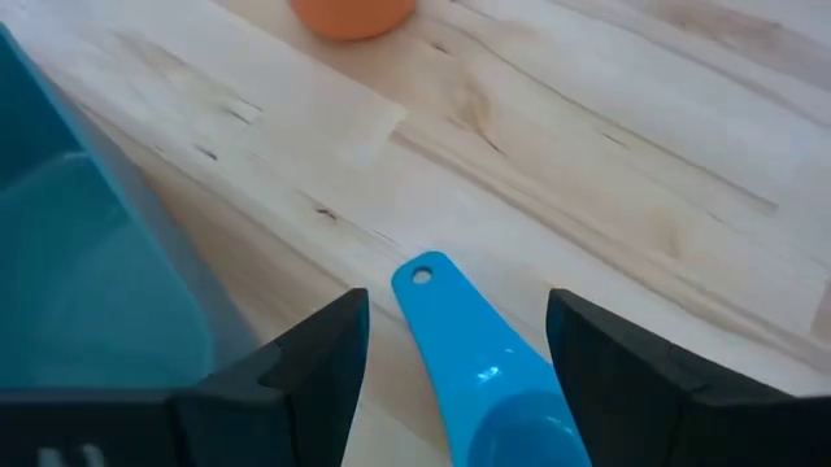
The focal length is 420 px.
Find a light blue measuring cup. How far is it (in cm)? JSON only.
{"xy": [483, 370], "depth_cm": 16.6}
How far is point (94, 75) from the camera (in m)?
0.25
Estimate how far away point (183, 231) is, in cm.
21.3
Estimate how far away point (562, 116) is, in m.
0.23
